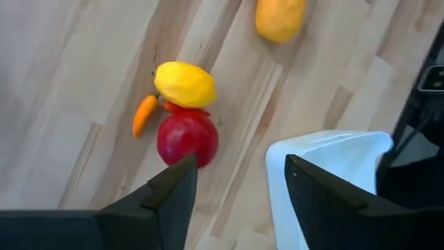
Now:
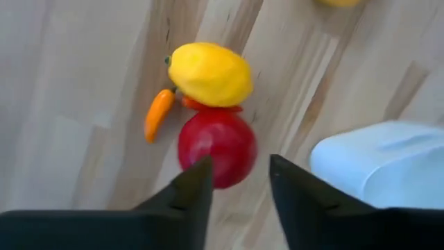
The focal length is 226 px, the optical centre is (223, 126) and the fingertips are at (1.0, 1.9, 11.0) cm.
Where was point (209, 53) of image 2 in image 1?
[184, 68]
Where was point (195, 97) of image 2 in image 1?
[173, 100]
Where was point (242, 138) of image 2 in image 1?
[207, 131]
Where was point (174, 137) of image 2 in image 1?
[155, 133]
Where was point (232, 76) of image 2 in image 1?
[199, 84]
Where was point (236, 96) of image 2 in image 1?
[203, 99]
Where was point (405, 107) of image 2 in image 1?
[339, 121]
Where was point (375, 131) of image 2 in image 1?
[314, 136]
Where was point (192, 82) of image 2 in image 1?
[171, 88]
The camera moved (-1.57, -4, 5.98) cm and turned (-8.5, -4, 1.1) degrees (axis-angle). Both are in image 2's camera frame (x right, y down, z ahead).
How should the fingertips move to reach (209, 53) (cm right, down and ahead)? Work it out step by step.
Same point in image 1: (184, 68)
Lens distortion: small
With the camera's turn undone = (184, 68) rotated by (8.5, 4, -1.1) degrees = (197, 32)
Disparity in y = 32 - 53 = -21 px
Pixels from centre = 32 - 126 = -94 px
Depth = (focal length * move down - pixels from centre * move ahead) / disparity = (226 * (-4) - (-94) * 5.98) / (-21) = (-904 - (-562.12)) / (-21) = -341.88 / (-21) = 16.3 cm
Right of the camera = (x - centre x) * depth / focal length = (209 - 223) * 16.3 / 226 = -1.0 cm
Down from the camera = (y - centre y) * depth / focal length = (53 - 126) * 16.3 / 226 = -5.3 cm
From the fingertips = (right, down, depth) - fingertips = (-1.0, -5.3, 16.3) - (1.0, 1.9, 11.0) = (-2.0, -7.2, 5.3) cm
Between the fingers? no
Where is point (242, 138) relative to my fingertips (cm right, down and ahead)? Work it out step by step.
Same point in image 1: (207, 131)
Lens distortion: small
With the camera's turn undone = (207, 131) rotated by (8.5, 4, -1.1) degrees = (223, 97)
Disparity in y = 97 - 138 = -41 px
Pixels from centre = 97 - 126 = -29 px
Depth = (focal length * move down - pixels from centre * move ahead) / disparity = (226 * (-4) - (-29) * 5.98) / (-41) = (-904 - (-173.42)) / (-41) = -730.58 / (-41) = 17.8 cm
Right of the camera = (x - centre x) * depth / focal length = (242 - 223) * 17.8 / 226 = 1.5 cm
Down from the camera = (y - centre y) * depth / focal length = (138 - 126) * 17.8 / 226 = 0.9 cm
From the fingertips = (right, down, depth) - fingertips = (1.5, 0.9, 17.8) - (1.0, 1.9, 11.0) = (0.5, -1.0, 6.8) cm
Between the fingers? no
